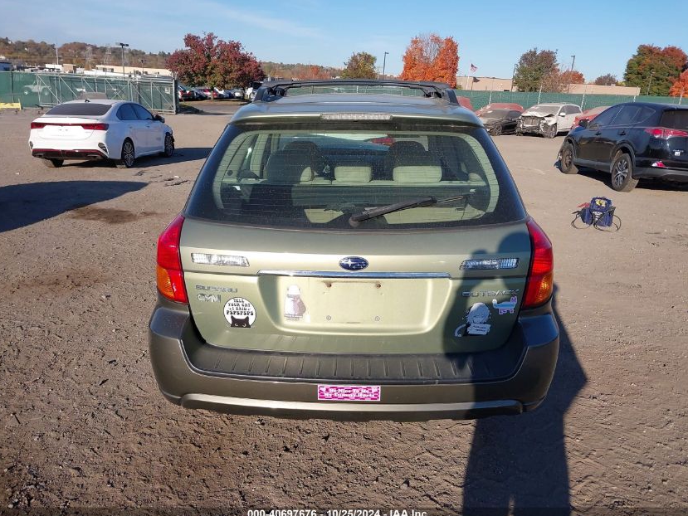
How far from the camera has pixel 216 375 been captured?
2599mm

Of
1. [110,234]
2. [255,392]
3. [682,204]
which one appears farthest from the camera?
[682,204]

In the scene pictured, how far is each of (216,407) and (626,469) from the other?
86.1 inches

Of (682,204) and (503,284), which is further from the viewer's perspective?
(682,204)

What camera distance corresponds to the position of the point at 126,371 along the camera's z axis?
13.0ft

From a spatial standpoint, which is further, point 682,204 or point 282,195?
point 682,204

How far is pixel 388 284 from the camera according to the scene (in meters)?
2.61

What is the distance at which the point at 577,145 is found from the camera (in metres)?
14.2

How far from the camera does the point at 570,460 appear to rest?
3.10 meters

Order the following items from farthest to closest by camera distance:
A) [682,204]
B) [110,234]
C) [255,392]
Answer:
[682,204] → [110,234] → [255,392]

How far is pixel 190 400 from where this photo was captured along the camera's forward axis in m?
2.68

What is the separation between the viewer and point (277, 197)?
282 centimetres

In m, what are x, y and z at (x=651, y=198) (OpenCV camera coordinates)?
(6.17, -1.19, 11.41)

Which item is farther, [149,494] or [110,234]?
[110,234]

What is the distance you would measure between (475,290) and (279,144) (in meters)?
1.43

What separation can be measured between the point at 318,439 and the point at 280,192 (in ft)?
4.80

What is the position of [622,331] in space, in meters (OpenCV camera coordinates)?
(2.38, 0.63, 4.85)

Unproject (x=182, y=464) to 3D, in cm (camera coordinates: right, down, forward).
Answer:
(-86, 110, 300)

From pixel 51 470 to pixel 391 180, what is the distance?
2.30m

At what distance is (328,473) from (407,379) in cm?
81

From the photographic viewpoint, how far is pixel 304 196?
2844 millimetres

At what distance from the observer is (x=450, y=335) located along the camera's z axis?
2680mm

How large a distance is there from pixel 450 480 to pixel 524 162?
15.9 metres
